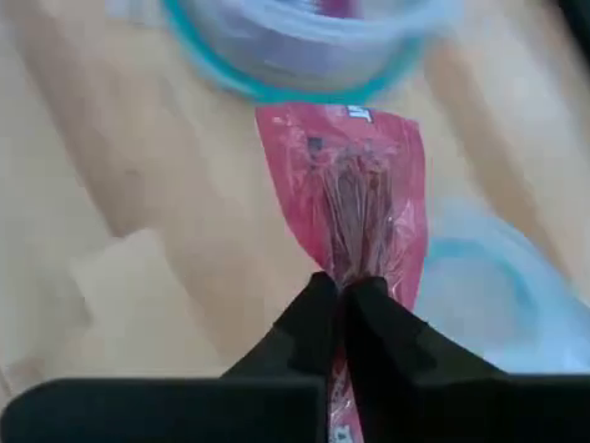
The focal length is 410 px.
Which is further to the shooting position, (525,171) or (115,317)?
(525,171)

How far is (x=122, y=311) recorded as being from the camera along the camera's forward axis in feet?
0.656

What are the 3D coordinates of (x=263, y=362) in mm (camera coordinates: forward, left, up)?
(62, 5, -21)

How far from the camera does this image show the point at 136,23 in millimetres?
220

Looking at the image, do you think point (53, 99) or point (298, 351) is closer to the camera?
point (298, 351)

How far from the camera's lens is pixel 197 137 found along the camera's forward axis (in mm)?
220

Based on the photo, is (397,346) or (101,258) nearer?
(397,346)

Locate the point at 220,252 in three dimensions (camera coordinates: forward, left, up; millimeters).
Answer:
(214, 39, -16)

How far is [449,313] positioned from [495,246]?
0.177 feet

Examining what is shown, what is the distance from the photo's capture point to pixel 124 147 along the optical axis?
21.0cm

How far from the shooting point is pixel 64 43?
0.690 ft

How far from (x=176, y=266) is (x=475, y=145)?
198mm

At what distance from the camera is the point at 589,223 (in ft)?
0.895

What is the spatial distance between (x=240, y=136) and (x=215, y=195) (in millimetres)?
36

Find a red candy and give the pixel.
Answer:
(351, 185)

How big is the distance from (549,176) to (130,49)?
273 mm

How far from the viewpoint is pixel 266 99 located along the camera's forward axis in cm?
22.4

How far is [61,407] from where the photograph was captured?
0.035 meters
